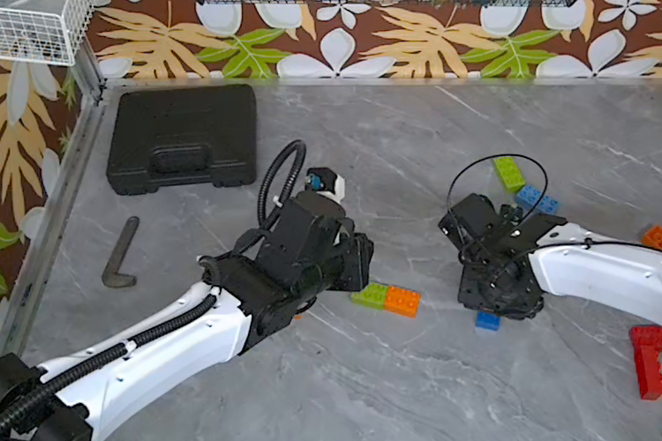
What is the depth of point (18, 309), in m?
0.995
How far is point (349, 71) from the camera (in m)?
1.249
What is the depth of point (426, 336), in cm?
92.4
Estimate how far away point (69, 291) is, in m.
0.966
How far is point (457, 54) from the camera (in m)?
1.225
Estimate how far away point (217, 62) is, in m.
1.243
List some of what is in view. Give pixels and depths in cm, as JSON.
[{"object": "grey allen key", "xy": [112, 274], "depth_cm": 97.2}, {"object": "black plastic tool case", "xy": [204, 138], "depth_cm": 107.1}]
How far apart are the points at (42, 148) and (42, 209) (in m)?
0.104
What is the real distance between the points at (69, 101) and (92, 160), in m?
0.150
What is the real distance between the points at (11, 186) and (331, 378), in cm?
57.6
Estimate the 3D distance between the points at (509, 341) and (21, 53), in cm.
75.7
